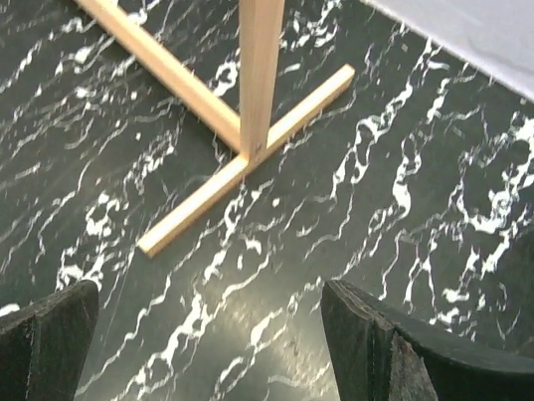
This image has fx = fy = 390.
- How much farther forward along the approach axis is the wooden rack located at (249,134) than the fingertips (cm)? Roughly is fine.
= 19
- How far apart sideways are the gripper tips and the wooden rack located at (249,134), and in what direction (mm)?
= right by 26
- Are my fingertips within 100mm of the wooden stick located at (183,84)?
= Nope
